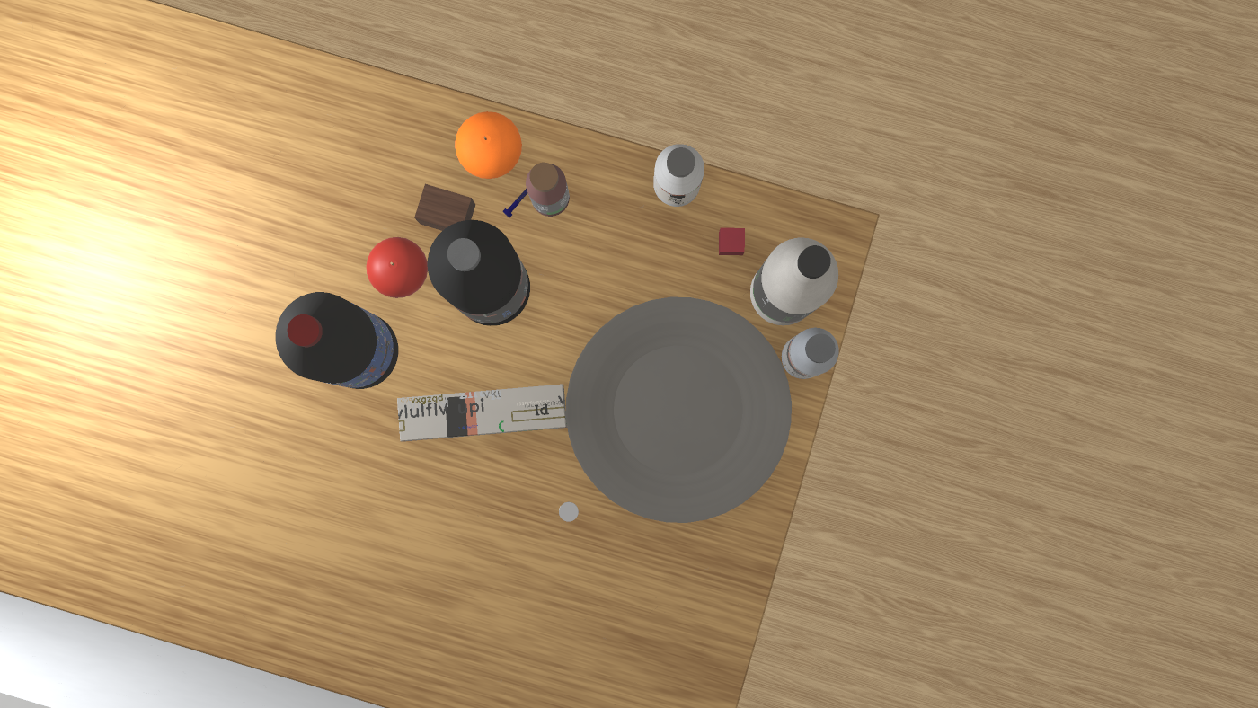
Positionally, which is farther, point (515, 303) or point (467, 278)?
point (515, 303)

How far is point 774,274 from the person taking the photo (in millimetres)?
1569

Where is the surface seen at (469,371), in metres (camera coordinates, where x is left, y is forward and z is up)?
(0.182, 1.768, -0.020)

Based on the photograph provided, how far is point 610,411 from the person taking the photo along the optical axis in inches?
69.30

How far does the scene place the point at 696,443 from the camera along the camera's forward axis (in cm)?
175.9

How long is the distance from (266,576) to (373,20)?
123.7 cm

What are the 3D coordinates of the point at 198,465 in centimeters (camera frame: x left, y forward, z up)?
(48.9, 176.1, -12.7)

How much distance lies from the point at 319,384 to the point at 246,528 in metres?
0.182

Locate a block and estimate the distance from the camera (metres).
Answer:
(443, 207), 1.729 metres

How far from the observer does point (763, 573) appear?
1.755 m

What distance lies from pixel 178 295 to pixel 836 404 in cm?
123.2

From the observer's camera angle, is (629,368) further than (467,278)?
Yes

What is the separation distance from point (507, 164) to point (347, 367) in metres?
0.332

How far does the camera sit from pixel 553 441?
69.42 inches

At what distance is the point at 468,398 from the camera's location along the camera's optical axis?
1728 mm

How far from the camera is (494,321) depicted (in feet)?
5.623

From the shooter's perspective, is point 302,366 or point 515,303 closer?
point 302,366

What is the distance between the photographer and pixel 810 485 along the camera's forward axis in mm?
2626
